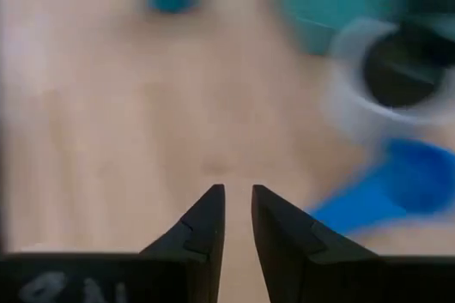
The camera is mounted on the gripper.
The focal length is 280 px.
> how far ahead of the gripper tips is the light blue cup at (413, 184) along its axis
Approximately 10.6 cm.
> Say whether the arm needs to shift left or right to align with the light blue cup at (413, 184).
Right.
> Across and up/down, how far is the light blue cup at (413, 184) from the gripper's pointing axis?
15.3 cm right / 4.8 cm down.
